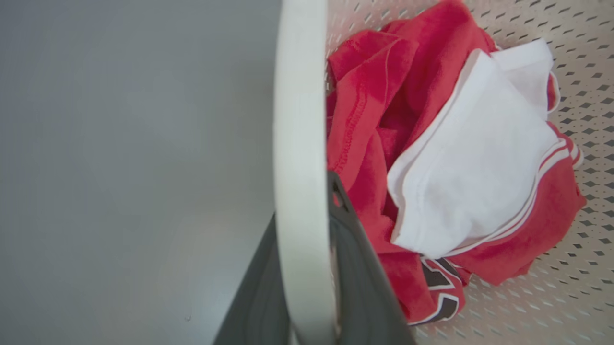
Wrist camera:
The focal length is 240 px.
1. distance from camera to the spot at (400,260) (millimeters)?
around 126 mm
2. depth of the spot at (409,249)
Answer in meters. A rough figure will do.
around 0.12 m
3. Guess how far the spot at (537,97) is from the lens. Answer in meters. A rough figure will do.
around 0.16 m
